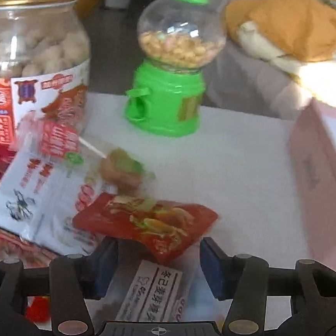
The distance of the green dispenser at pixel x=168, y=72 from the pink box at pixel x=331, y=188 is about 184 millimeters.
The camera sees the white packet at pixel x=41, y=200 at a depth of 164 millimeters.
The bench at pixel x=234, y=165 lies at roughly 287 millimeters from the camera.
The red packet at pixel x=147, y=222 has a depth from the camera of 161 millimeters.
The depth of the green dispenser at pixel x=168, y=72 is 274 millimeters.
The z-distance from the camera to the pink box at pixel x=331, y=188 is 213 millimeters.
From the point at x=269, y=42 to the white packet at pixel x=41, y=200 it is 933 millimeters.
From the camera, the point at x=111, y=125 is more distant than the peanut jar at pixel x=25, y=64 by 110 millimeters.
